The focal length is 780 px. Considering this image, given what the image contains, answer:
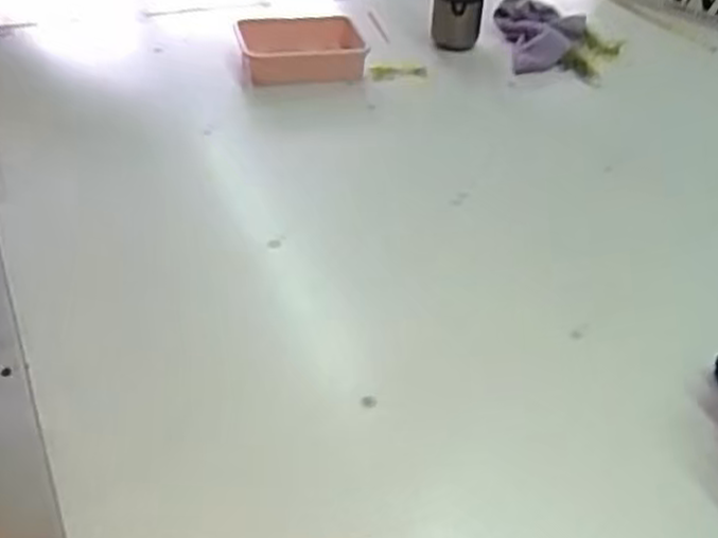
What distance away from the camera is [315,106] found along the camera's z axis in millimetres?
1081

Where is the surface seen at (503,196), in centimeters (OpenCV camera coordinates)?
(21.7, -10.6, 114.9)

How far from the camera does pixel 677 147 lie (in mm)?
1165

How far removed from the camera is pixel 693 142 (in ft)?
3.909

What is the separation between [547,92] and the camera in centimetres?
115.3

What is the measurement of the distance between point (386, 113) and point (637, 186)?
1.299ft

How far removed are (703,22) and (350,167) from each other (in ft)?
2.418

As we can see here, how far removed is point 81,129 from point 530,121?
632 mm

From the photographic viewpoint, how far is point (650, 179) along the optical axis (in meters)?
1.151

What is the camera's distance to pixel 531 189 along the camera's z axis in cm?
114.3

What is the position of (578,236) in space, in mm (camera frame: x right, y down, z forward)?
(333, -48, 1150)

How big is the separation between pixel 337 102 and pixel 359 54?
0.242 ft

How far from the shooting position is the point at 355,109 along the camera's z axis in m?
1.055

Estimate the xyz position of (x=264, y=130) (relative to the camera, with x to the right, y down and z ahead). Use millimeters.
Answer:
(-121, -184, 1089)

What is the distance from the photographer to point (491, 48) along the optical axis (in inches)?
49.50

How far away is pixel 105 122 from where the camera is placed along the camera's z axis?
3.708ft
